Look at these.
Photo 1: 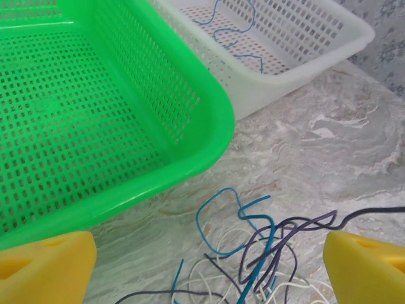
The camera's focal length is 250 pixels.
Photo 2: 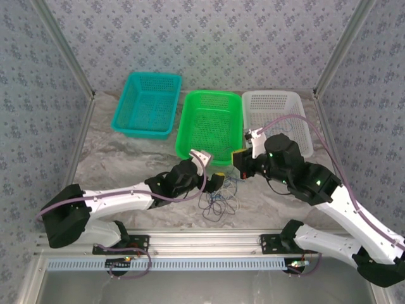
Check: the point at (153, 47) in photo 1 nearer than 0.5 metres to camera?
yes
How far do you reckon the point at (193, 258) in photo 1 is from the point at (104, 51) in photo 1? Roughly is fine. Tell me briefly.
~0.30 metres
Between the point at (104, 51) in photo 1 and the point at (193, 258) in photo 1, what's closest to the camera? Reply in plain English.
The point at (193, 258) in photo 1, by the look of it.
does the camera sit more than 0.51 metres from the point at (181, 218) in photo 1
no
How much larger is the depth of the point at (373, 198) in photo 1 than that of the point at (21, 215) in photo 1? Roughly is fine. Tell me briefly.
Roughly 0.10 metres farther from the camera.
